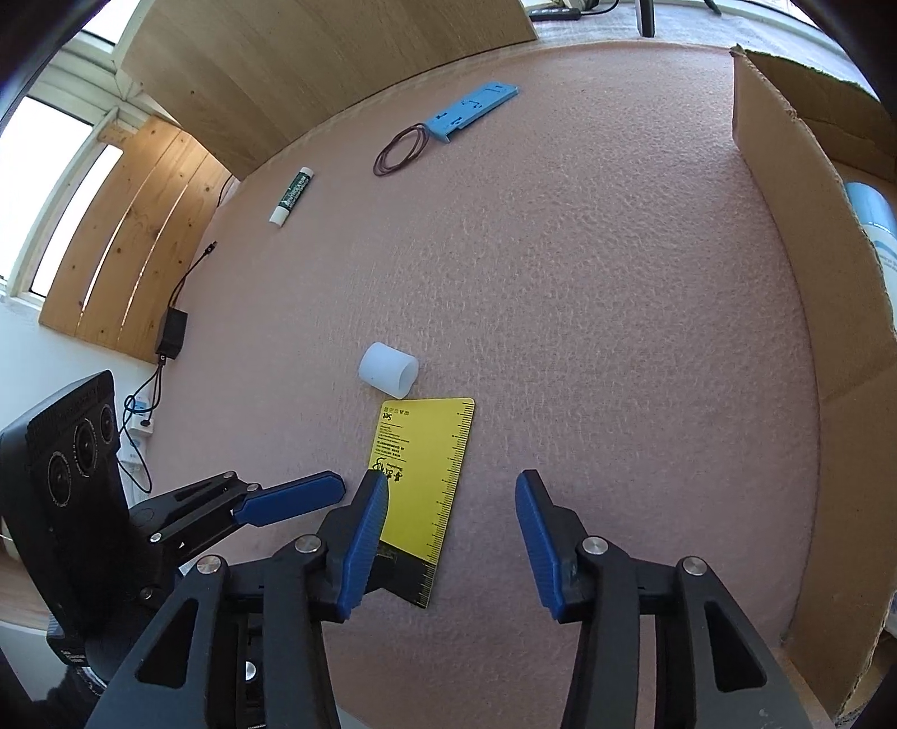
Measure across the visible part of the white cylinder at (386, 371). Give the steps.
Physical span: about 2.1 cm
Endpoints: (378, 389), (398, 349)
Apparent span = sqrt((398 - 378)^2 + (389 - 349)^2) = 45 px
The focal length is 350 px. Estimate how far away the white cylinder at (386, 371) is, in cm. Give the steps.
Depth = focal length * physical span / apparent span = 350 * 2.1 / 45 = 16.3 cm
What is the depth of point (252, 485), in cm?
15.4
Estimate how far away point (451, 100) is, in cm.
22.1
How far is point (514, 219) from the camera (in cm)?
16.2
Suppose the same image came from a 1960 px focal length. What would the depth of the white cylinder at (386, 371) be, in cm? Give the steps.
Depth = focal length * physical span / apparent span = 1960 * 2.1 / 45 = 91.5 cm
